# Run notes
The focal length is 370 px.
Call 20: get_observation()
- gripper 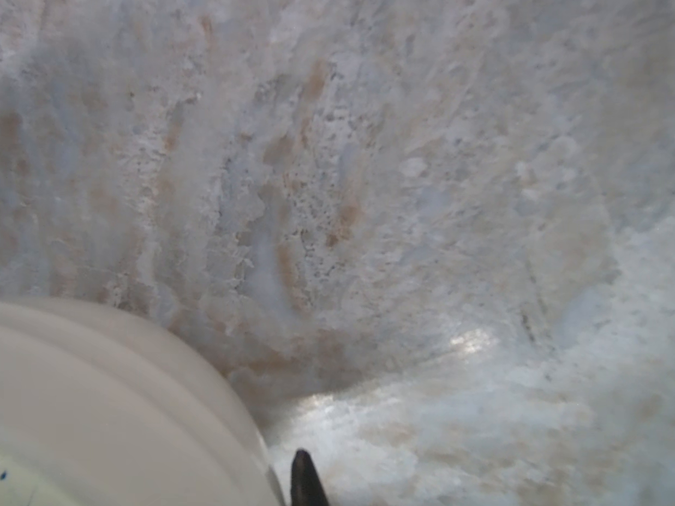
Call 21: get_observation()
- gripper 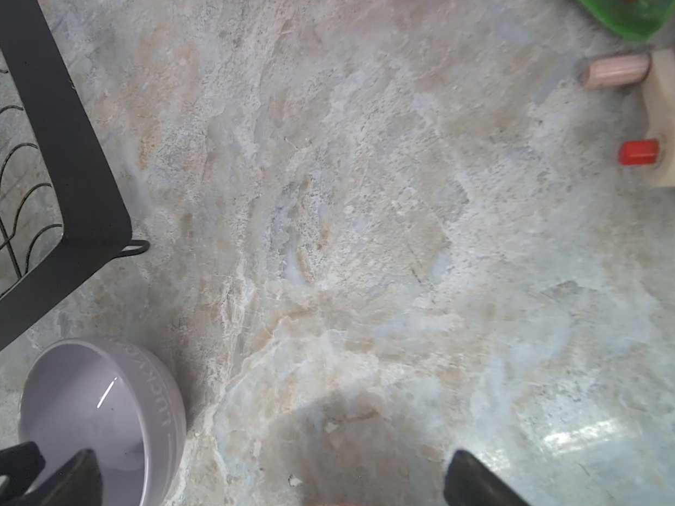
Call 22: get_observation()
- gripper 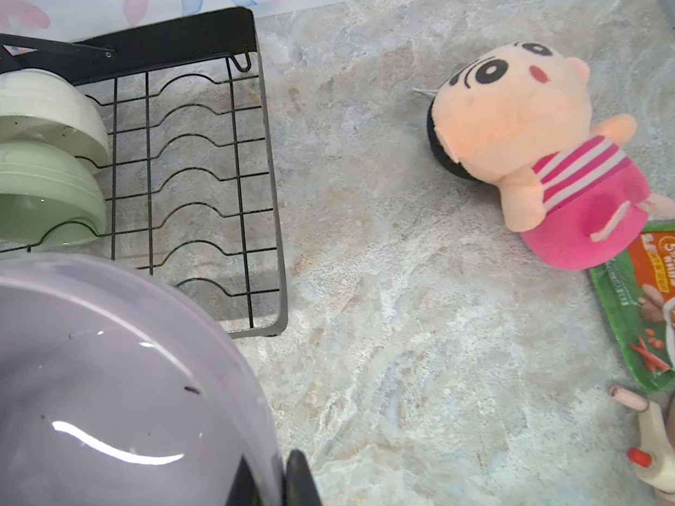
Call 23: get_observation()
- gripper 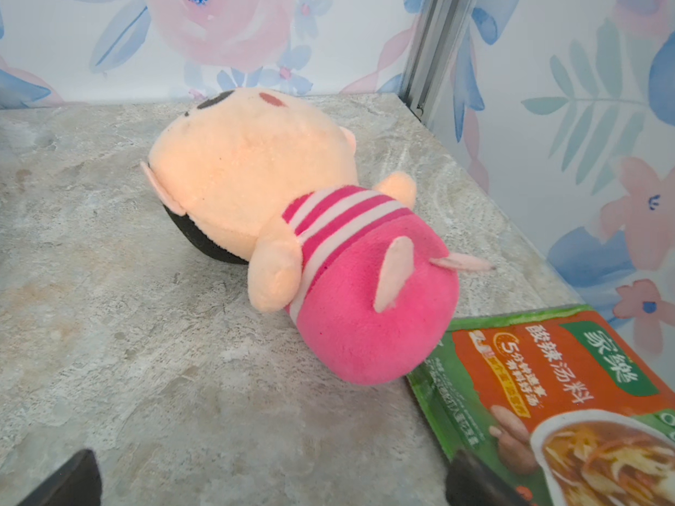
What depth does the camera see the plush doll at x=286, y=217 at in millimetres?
180 mm.
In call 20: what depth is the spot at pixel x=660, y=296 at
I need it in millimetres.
112 mm.
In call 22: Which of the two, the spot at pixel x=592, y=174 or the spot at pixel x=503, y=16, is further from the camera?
The spot at pixel x=503, y=16.
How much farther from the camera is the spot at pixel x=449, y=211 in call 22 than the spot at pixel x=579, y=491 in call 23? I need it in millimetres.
197 mm.
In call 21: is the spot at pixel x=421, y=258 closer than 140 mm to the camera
No.
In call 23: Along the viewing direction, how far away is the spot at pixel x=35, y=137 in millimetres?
297 mm.
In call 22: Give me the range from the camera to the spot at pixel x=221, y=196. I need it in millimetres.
365 mm.
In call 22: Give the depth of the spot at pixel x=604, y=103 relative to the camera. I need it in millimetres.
414 mm.
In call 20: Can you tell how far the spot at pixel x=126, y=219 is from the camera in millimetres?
104 mm.
